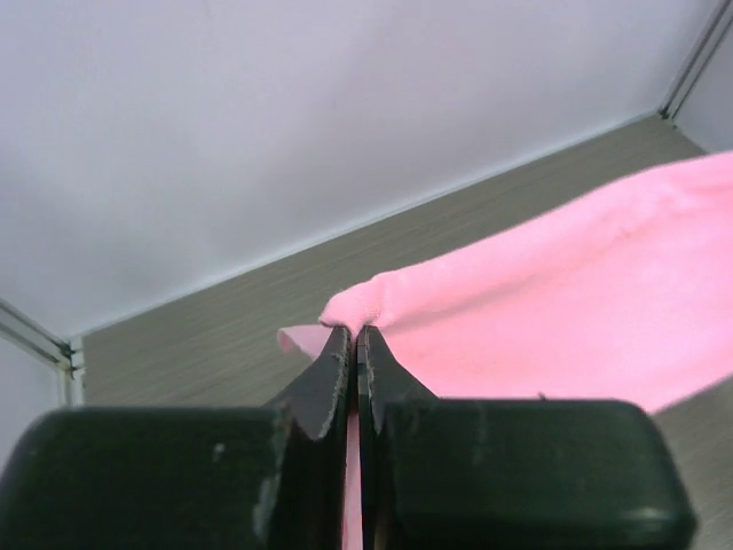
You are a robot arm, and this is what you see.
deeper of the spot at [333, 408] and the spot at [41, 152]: The spot at [41, 152]
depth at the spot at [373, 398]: 0.086 m
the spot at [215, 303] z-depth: 0.691 m
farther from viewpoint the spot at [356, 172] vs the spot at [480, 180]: The spot at [480, 180]
